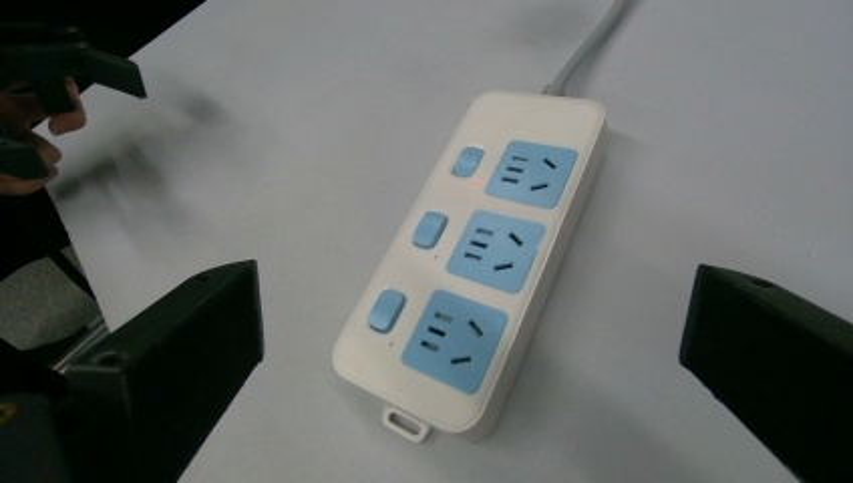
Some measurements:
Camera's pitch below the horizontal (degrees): 54
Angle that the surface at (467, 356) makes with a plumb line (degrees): 89
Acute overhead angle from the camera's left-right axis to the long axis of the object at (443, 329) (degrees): 62
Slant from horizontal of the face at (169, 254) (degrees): 0
